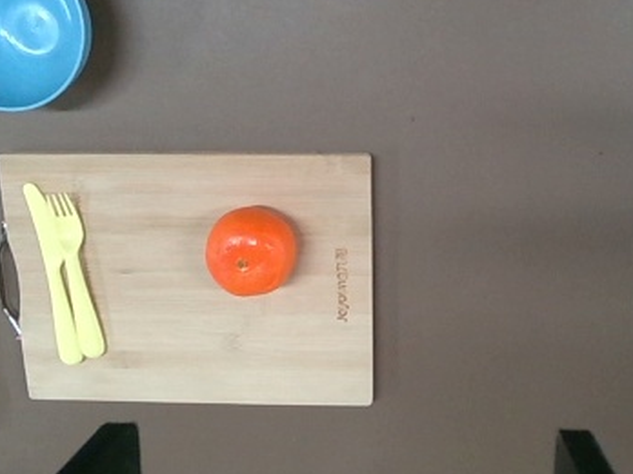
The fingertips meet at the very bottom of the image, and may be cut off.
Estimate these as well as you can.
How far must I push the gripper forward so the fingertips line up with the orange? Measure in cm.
40.8
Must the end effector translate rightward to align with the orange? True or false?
false
